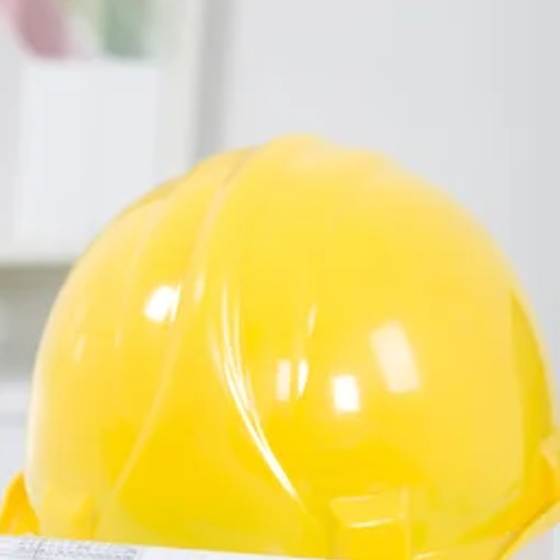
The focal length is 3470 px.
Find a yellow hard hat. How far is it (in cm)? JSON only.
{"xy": [297, 374], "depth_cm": 152.9}
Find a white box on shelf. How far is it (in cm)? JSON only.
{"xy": [1, 88], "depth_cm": 245.9}
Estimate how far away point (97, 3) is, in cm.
249.7
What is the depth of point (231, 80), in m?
2.677
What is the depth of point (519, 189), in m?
2.790
